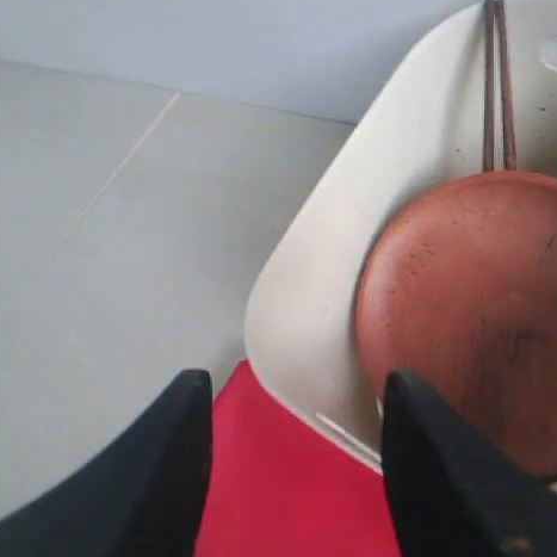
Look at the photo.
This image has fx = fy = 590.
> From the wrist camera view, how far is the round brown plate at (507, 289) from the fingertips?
205 millimetres.
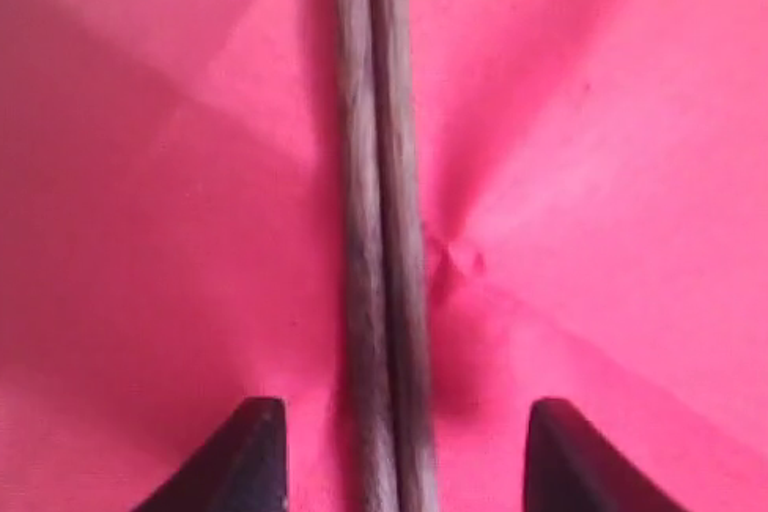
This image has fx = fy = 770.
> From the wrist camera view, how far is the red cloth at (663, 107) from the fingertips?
69 millimetres.
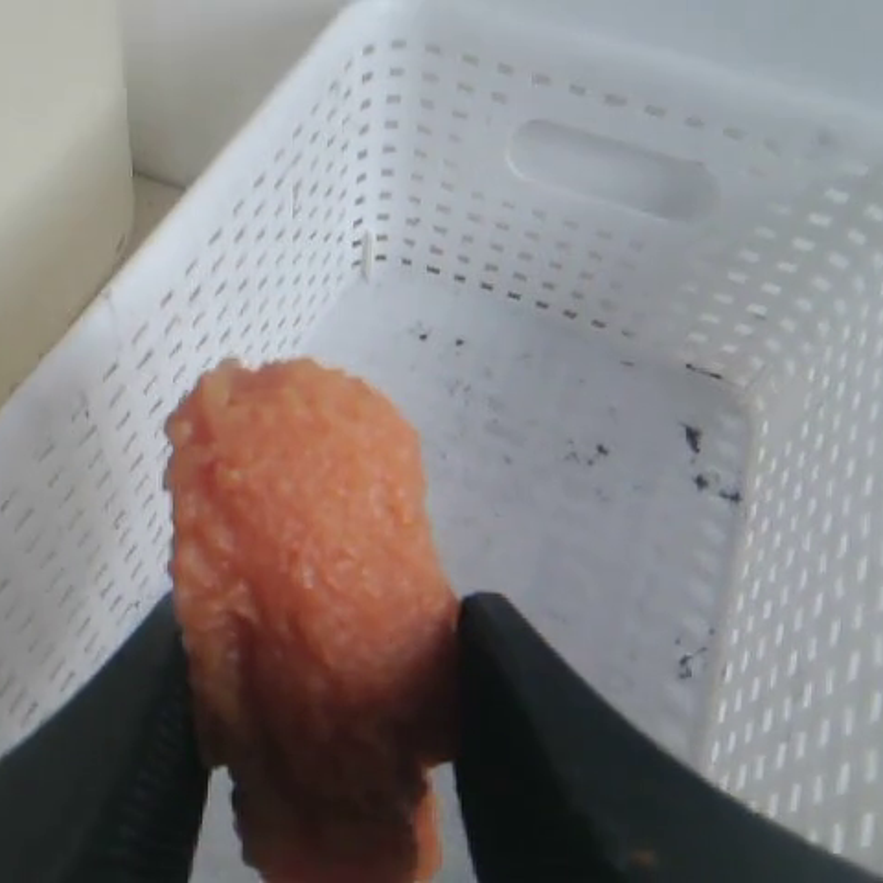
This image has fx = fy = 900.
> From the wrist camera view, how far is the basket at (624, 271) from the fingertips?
170 millimetres.
